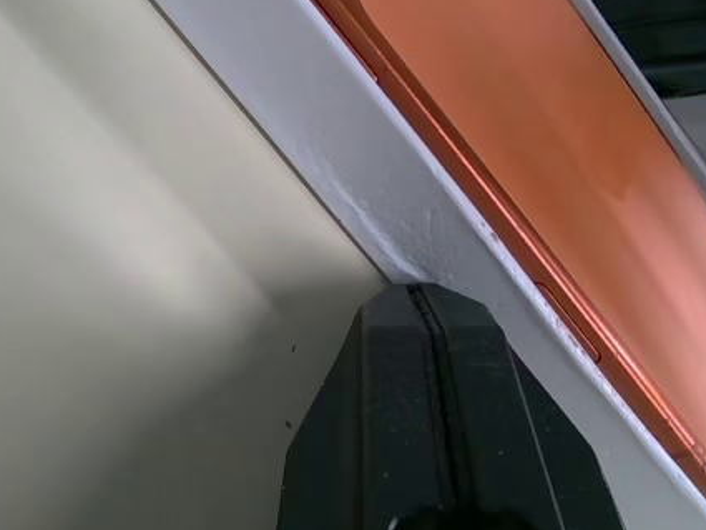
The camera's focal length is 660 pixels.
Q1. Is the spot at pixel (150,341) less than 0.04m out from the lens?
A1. no

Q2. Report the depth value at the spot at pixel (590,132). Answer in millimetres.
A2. Approximately 120mm.

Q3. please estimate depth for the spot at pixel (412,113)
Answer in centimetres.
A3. The camera is 8.8cm from the spot at pixel (412,113).

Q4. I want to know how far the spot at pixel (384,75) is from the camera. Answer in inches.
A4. Roughly 3.4in.

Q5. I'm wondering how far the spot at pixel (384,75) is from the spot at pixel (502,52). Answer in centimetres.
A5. Around 3.2cm.

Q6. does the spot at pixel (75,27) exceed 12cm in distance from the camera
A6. no

